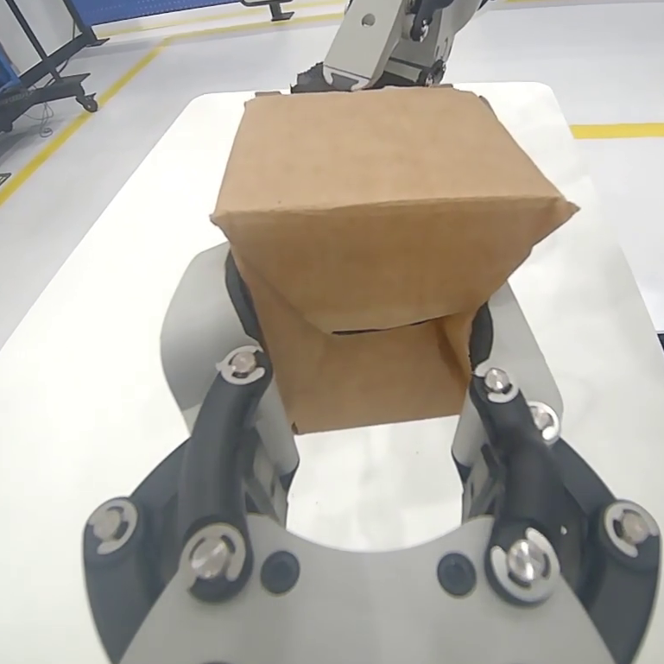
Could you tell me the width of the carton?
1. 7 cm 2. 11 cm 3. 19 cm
1. 7 cm
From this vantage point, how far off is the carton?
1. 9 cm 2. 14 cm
1. 9 cm
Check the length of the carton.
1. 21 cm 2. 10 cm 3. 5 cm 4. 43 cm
2. 10 cm
